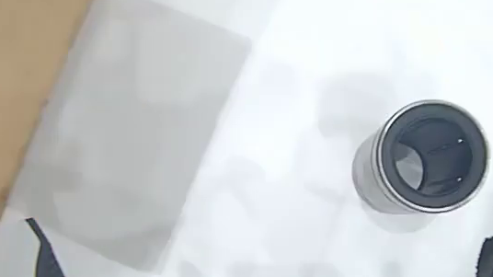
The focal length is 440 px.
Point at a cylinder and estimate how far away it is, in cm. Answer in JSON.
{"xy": [425, 160], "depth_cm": 24.1}
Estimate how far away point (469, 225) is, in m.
0.260
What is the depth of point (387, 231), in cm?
26.2
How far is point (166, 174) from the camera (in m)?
0.269
